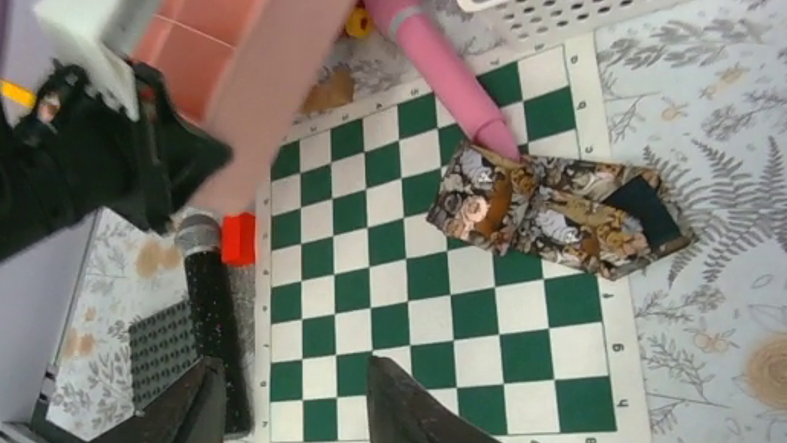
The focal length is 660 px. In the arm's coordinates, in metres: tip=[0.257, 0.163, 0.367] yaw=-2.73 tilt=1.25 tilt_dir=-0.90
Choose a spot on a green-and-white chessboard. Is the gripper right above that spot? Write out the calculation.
Green-and-white chessboard: at (505, 329)
Spot straight below the gripper: (644, 437)
Error right in the image ≈ -0.085 m
Error up in the image ≈ 0.083 m
Image right, in the arm's axes = (cos(yaw), sin(yaw)) = (cos(-2.73), sin(-2.73)) = (-0.916, -0.400)
Image up, in the arm's axes = (-sin(yaw), cos(yaw)) = (0.400, -0.916)
Move = error right × image right + error up × image up = -0.085 × (-0.916, -0.400) + 0.083 × (0.400, -0.916) = (0.111, -0.042) m
New position = tip + move = (0.257, 0.163) + (0.111, -0.042) = (0.368, 0.121) m
Length of the move = √(0.111² + (-0.042)²) = 0.119 m
Lined up (within 0.02 m)? 0.119 ≥ 0.02, so no
